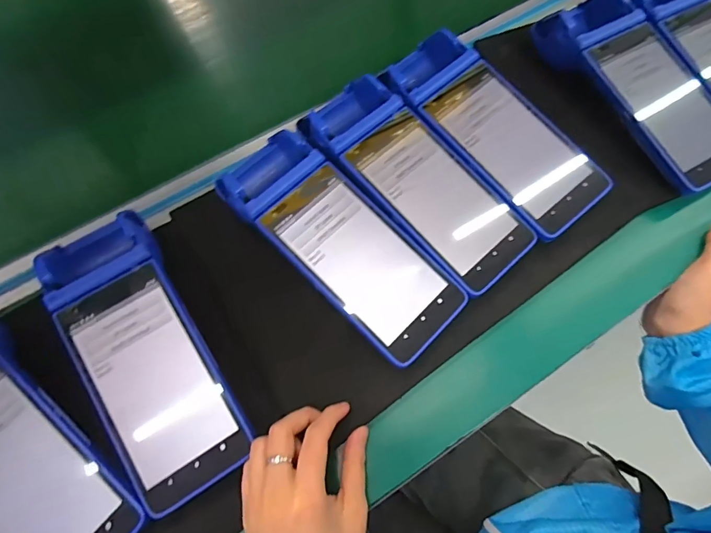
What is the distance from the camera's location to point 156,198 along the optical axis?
1.237 feet

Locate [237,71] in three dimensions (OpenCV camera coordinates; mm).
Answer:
(-294, -485, 1023)

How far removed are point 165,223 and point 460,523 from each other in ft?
1.381

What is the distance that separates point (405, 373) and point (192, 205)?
9.69 inches

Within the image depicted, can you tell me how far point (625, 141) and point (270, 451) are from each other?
403 millimetres

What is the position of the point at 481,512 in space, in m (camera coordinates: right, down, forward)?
(0.132, 0.257, 0.429)

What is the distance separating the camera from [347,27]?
96.4 centimetres

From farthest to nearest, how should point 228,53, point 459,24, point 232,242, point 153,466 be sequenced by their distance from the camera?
point 228,53 → point 459,24 → point 232,242 → point 153,466

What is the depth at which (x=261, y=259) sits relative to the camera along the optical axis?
0.359 metres

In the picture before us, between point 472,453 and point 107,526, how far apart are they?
332 mm

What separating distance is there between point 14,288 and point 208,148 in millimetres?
818

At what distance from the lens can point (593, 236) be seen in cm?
36.8

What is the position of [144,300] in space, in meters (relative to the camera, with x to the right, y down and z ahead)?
(-0.155, 0.025, 0.302)

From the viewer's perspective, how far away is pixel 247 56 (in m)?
1.020

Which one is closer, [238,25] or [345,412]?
[345,412]

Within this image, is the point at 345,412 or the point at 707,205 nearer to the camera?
the point at 345,412

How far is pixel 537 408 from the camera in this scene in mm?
858

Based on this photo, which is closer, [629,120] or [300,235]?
[300,235]

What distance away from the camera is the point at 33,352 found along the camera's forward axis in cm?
38.0

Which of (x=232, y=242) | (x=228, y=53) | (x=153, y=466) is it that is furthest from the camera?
(x=228, y=53)

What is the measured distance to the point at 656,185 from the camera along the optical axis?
14.49 inches

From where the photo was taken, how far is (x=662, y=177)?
366mm

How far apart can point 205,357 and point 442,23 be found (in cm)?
90.5
